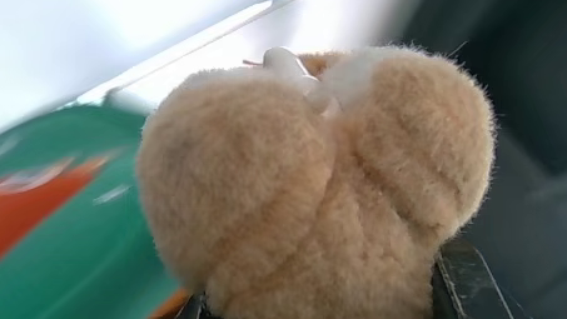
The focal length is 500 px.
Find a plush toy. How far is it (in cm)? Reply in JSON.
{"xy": [314, 253], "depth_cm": 6.8}
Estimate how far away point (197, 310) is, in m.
0.070
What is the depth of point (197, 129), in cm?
7.1
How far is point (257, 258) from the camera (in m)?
0.069
